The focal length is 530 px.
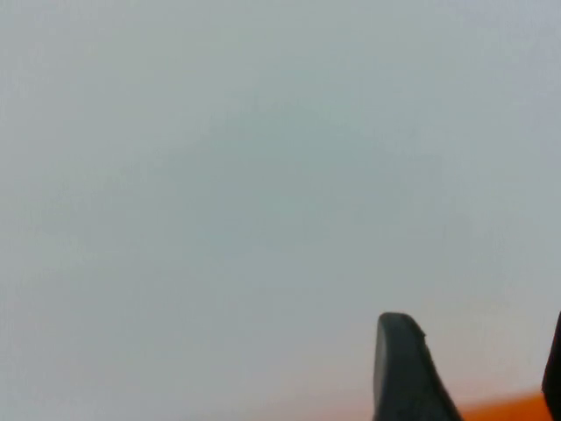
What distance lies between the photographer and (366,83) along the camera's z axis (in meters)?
0.26

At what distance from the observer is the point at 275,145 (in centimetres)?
25.9

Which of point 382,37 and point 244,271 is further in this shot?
point 244,271

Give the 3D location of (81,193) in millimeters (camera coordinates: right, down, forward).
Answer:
(-91, -11, 247)

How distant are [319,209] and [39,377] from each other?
164 mm

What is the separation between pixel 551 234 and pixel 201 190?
220 millimetres

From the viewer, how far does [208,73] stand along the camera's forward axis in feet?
0.80

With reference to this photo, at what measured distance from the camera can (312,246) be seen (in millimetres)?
284

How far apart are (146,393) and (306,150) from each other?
15.5cm

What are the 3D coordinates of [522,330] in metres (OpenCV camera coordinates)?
(0.160, 0.073, 0.348)

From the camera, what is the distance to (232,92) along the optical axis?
247 millimetres

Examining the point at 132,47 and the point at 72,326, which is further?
the point at 72,326

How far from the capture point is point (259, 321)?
0.953 feet

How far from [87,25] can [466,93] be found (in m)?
0.19

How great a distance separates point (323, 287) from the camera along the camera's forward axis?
0.29 metres

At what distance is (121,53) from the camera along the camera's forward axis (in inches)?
9.11

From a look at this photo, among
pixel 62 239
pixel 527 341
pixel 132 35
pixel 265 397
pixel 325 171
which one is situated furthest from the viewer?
pixel 527 341

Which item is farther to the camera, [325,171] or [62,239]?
[325,171]

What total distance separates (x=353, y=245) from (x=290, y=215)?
0.139ft

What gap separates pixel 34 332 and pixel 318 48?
0.633ft

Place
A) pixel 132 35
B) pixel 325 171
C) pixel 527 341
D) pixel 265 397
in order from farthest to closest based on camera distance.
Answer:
pixel 527 341 > pixel 265 397 > pixel 325 171 > pixel 132 35

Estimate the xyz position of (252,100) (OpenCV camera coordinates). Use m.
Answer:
(-0.012, -0.055, 0.250)

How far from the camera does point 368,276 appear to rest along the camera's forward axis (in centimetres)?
30.1
